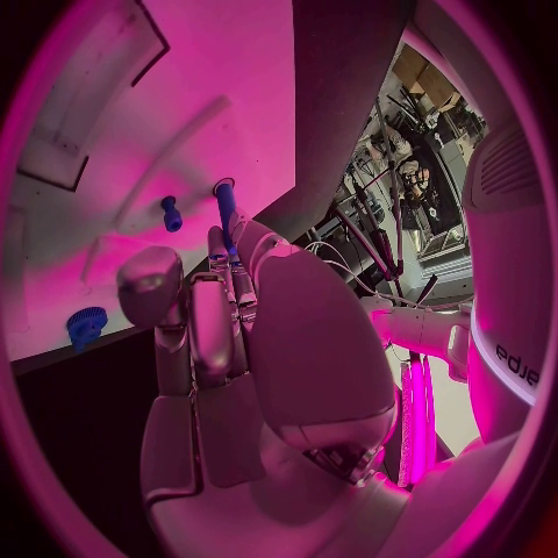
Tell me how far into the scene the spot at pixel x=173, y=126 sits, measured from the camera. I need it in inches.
2.5
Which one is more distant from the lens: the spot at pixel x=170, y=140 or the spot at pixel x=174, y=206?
spot at pixel x=174, y=206
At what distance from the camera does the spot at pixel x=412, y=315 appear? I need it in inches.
12.0
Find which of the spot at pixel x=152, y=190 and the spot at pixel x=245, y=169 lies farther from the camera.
spot at pixel x=245, y=169
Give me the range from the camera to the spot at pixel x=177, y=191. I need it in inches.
4.0
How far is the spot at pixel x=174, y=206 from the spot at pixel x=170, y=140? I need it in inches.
2.0
